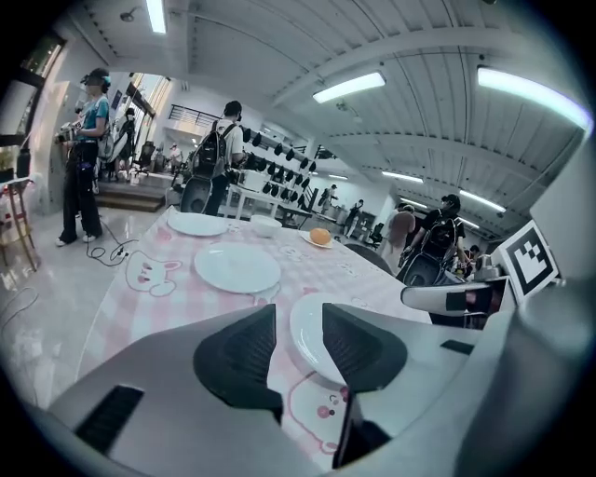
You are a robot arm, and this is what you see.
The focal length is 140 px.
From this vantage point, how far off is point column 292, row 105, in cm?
Approx. 259.3 centimetres
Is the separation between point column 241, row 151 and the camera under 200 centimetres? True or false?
True
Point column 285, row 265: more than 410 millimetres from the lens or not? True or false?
False
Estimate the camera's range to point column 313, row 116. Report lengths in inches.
Approx. 113.0 inches
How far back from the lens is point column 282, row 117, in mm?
Approx. 2828 millimetres
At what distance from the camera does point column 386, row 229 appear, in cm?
Approx. 297.5 centimetres
